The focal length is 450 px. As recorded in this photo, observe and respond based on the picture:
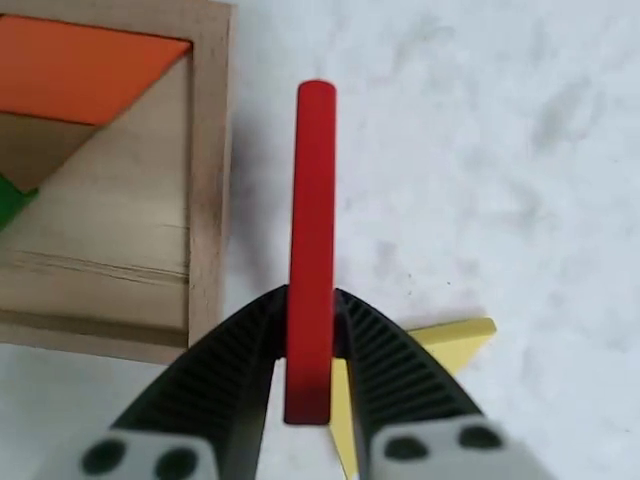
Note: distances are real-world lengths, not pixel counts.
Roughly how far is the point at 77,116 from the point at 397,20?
0.299 feet

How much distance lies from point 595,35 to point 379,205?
0.075 m

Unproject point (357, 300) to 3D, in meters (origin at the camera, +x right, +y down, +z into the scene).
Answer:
(0.007, 0.016, 0.120)

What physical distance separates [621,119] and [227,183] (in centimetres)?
11.7

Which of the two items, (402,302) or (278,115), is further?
(402,302)

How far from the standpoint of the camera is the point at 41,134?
5.05 inches

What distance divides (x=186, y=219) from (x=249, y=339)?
5.9cm

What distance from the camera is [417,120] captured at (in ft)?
0.434

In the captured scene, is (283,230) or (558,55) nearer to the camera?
(558,55)

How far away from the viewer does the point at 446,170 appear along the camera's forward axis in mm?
139

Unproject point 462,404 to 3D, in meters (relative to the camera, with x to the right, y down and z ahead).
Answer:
(0.025, 0.031, 0.087)

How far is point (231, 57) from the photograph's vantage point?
122mm

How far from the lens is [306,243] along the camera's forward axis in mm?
100

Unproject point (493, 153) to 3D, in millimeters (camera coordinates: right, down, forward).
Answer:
(49, -26, 136)

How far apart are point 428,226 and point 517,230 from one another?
2.9cm

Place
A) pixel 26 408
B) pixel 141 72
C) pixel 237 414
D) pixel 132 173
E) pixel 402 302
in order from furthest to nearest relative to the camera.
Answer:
pixel 26 408
pixel 402 302
pixel 132 173
pixel 141 72
pixel 237 414

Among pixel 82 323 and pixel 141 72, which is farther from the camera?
pixel 82 323

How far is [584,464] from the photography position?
0.641 ft

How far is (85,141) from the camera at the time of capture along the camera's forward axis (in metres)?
0.133

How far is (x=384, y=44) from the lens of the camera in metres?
0.123

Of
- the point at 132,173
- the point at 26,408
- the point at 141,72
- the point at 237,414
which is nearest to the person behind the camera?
the point at 237,414

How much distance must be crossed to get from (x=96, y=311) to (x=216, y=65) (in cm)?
10.0

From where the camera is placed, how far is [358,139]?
13.5 cm
